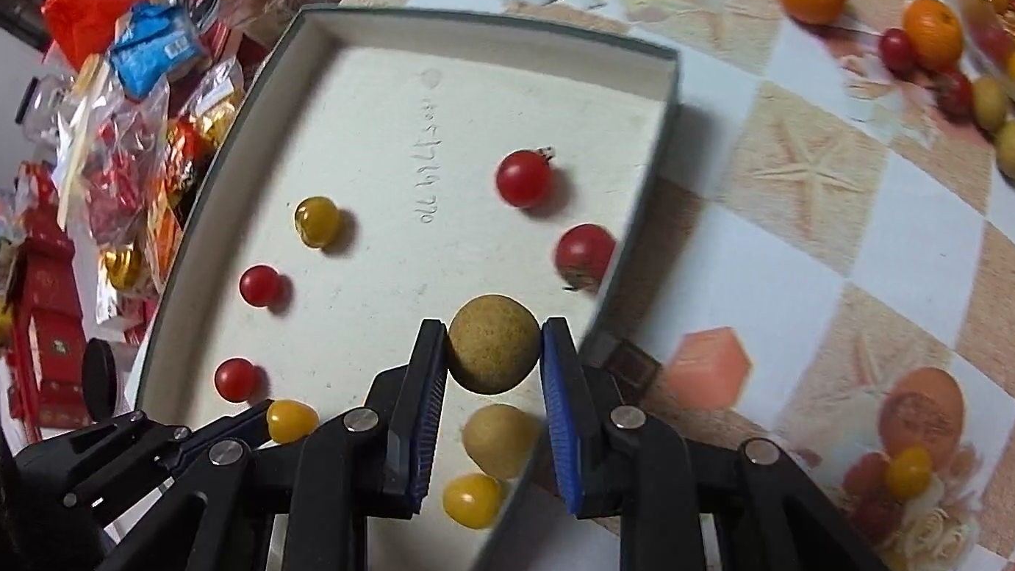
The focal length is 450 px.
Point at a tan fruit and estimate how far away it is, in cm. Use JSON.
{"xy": [492, 330], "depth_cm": 11.1}
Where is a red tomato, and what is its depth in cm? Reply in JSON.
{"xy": [585, 250], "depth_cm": 14.9}
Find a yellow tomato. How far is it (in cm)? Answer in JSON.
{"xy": [475, 496], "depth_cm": 14.0}
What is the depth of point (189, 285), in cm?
21.6
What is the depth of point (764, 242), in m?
0.149
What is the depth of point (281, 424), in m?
0.157
